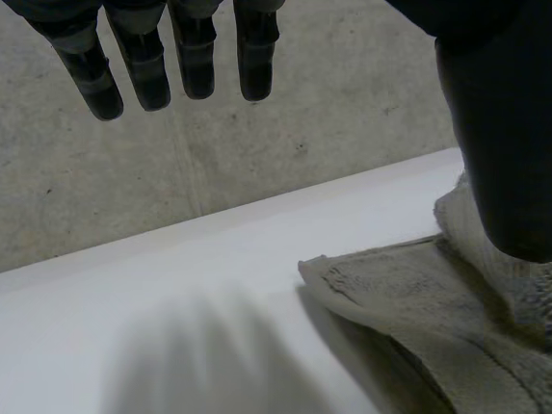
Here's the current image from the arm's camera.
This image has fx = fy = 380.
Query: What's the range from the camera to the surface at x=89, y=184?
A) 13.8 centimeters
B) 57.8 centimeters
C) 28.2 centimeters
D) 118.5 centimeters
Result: B
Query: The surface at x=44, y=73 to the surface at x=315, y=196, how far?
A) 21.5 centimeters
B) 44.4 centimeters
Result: B
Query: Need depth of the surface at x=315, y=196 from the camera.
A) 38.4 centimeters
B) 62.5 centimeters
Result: B
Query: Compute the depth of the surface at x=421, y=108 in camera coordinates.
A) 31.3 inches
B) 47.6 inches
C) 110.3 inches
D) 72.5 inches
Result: A
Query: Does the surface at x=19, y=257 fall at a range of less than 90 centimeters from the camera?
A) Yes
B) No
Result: A
